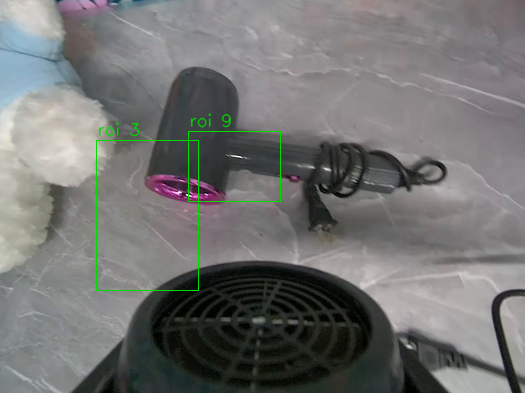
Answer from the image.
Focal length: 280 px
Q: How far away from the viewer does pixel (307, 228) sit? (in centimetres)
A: 28.4 cm
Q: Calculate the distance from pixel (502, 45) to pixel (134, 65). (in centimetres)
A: 45.7 cm
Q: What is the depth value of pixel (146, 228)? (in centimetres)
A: 29.9 cm
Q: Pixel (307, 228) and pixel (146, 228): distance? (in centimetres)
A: 16.9 cm
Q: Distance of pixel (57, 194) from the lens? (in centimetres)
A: 31.7 cm
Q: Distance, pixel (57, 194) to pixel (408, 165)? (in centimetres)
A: 38.7 cm
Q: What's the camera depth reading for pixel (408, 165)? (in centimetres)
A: 29.0 cm
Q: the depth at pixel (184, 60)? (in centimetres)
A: 35.4 cm
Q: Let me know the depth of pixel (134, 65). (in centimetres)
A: 36.0 cm
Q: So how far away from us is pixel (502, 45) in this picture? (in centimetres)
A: 31.8 cm
